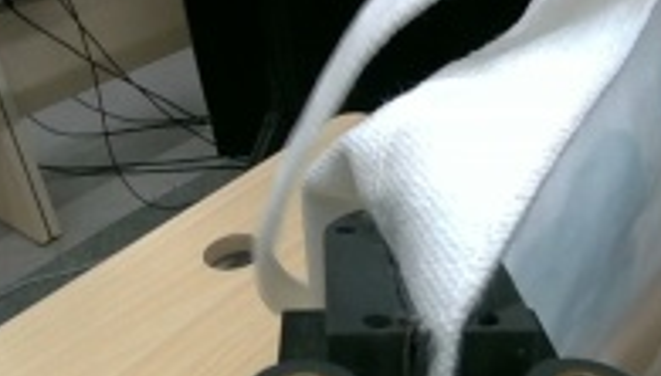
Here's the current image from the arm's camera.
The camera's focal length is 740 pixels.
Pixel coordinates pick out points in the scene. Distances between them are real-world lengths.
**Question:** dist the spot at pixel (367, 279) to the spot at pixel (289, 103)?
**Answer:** 153.2 cm

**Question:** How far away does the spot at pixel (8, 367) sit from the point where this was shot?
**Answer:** 50.0 cm

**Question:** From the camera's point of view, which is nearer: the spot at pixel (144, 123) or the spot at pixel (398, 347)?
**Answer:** the spot at pixel (398, 347)

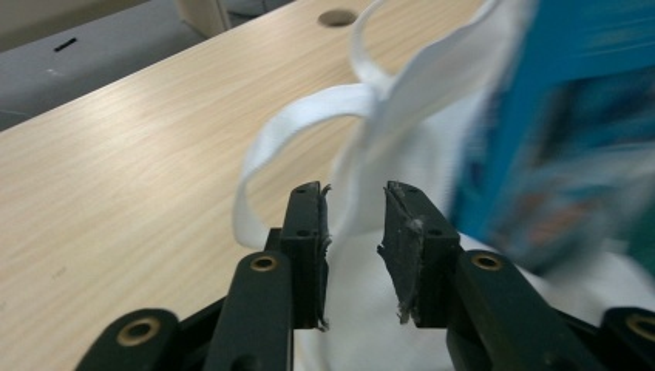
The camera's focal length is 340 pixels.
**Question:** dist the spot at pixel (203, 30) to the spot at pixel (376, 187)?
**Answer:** 196.9 cm

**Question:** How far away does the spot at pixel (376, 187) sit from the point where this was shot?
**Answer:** 22.9 cm

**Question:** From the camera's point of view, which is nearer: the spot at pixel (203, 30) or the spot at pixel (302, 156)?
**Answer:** the spot at pixel (302, 156)

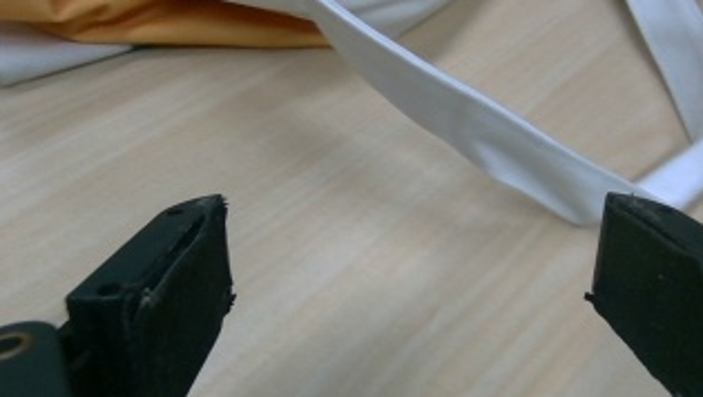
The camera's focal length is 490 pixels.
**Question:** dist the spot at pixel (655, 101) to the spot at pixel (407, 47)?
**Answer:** 11.5 cm

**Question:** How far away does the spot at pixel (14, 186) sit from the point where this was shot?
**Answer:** 15.6 cm

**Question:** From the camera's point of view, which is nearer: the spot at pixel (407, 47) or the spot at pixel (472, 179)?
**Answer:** the spot at pixel (472, 179)

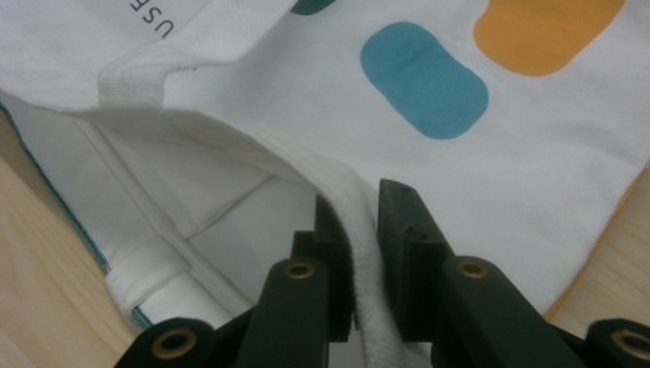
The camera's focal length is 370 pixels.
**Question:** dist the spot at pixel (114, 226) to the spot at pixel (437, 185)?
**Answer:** 15.0 cm

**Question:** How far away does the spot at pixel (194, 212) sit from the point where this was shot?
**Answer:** 17.1 cm

